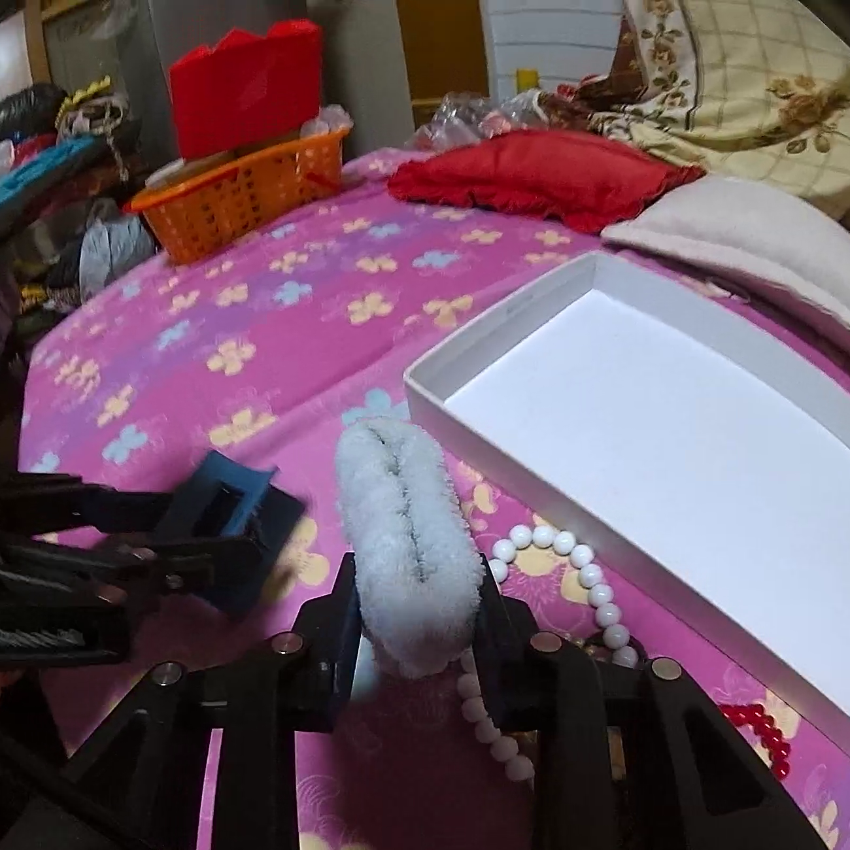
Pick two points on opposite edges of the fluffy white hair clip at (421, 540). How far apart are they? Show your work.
Physical span ~ 3.0 cm
Edge pixels: (355, 556), (469, 530)
Span in the image = sqrt((469 - 355)**2 + (556 - 530)**2) = 117 px
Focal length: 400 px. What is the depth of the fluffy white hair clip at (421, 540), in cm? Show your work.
Distance = focal length * physical span / span in the image = 400 * 3.0 / 117 = 10.3 cm
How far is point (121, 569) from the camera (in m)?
0.088
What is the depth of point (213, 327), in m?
0.312
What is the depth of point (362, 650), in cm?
14.2
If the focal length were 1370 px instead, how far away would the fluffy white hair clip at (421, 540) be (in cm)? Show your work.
Distance = focal length * physical span / span in the image = 1370 * 3.0 / 117 = 35.1 cm
